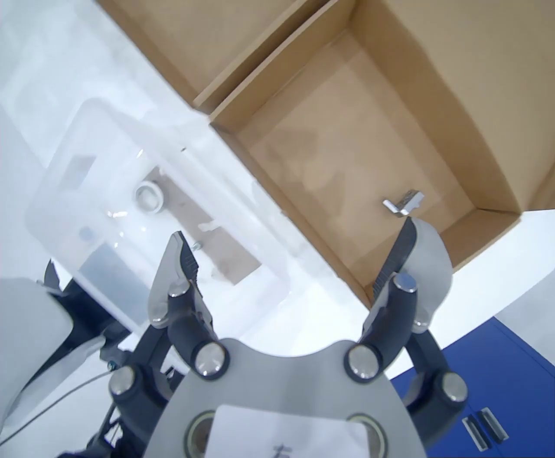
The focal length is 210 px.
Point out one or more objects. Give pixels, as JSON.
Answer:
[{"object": "clear tray", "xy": [56, 196]}, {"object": "white ring", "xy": [148, 196]}]

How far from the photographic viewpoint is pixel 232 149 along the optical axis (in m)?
0.23

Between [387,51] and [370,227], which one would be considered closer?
[387,51]

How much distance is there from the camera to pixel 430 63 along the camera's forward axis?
0.21 m

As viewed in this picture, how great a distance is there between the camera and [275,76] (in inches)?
9.24

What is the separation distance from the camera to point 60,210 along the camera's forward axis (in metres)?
0.26

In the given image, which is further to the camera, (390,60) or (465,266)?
(465,266)

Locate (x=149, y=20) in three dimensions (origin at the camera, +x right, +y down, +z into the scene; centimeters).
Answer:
(-18.6, -26.7, 26.0)

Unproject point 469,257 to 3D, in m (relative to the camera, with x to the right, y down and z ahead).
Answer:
(0.216, 0.049, 0.238)

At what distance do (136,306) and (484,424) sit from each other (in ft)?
3.26

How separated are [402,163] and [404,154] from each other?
0.01 meters

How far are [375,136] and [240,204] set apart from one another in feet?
0.68

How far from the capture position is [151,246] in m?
0.33

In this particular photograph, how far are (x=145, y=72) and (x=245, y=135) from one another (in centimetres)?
17.1

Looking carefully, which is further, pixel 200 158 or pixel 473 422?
pixel 473 422

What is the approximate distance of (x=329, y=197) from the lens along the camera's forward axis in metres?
0.30

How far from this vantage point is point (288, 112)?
275 millimetres

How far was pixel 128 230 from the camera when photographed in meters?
0.33
